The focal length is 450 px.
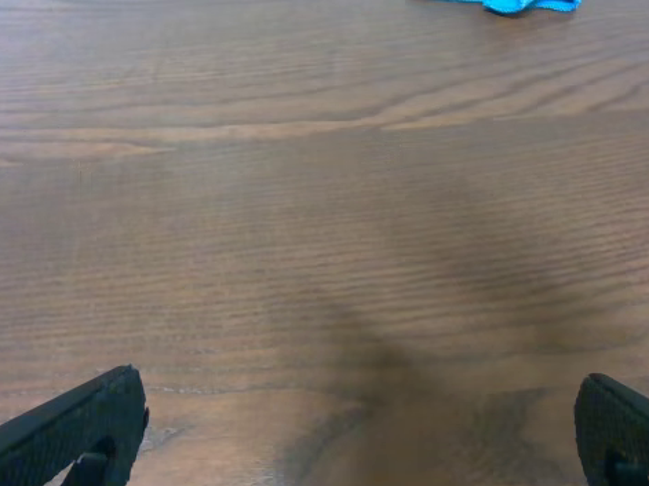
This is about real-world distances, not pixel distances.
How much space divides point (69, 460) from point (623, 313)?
22.9 cm

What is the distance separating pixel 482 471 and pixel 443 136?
0.652 ft

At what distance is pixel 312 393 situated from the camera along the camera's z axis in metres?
0.202

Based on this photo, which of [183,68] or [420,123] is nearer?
[420,123]

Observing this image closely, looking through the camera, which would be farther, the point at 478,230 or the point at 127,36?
the point at 127,36

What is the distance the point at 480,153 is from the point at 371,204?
81 millimetres

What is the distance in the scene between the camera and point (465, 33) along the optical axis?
356 mm

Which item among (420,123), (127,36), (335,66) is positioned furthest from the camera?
(127,36)

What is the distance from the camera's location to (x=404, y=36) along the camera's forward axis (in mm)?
360

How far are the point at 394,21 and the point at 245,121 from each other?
0.166 metres

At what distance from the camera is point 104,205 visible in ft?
0.923

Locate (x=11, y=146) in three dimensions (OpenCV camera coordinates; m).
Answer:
(-0.214, -0.066, 0.321)

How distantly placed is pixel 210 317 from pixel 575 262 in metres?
0.192

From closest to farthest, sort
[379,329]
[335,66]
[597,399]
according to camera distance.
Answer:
[597,399], [379,329], [335,66]

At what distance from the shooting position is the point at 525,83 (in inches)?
12.34

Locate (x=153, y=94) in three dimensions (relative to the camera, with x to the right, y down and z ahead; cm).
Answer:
(-12.7, -11.1, 34.3)

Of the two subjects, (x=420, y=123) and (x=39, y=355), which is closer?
(x=39, y=355)

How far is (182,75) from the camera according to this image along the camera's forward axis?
354 mm

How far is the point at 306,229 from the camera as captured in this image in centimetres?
25.6

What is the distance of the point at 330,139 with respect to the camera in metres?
0.297

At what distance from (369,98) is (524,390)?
0.218 m

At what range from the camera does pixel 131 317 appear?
0.234m

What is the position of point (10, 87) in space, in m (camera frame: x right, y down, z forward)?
(-0.244, -0.121, 0.364)
